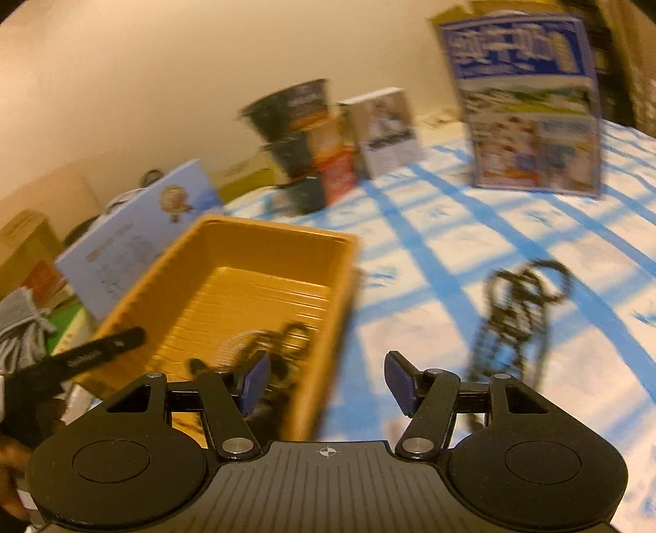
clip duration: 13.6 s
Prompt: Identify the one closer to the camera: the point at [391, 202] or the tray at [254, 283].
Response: The tray at [254, 283]

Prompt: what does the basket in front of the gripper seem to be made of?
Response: it looks like it's made of plastic.

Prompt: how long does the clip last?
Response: 13.6 seconds

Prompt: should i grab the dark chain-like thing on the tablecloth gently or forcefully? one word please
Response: gently

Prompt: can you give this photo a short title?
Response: gripper over a cluttered table

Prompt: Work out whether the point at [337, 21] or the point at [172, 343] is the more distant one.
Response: The point at [337, 21]

